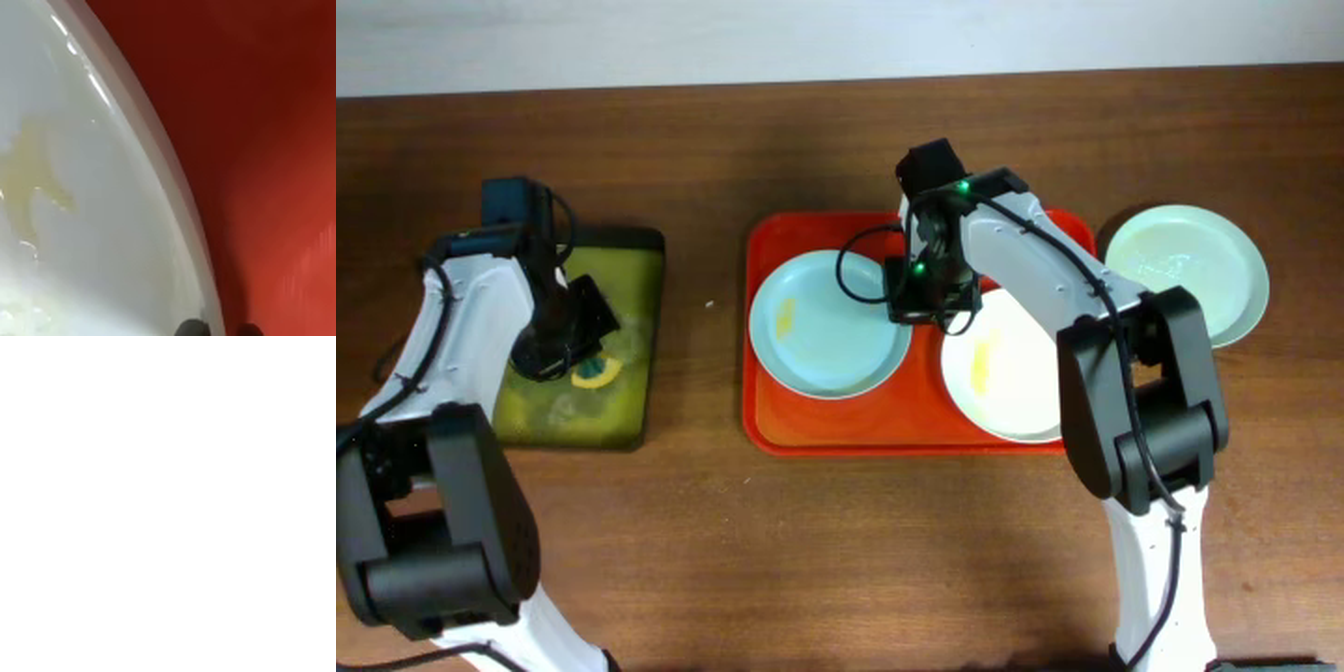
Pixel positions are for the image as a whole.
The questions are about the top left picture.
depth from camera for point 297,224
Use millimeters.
Roughly 89 mm.

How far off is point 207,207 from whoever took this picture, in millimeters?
Roughly 93 mm.

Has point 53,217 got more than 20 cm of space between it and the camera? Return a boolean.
False

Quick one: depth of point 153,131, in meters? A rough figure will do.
Roughly 0.09 m.

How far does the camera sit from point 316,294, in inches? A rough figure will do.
Roughly 4 in.

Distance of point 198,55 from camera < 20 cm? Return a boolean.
True

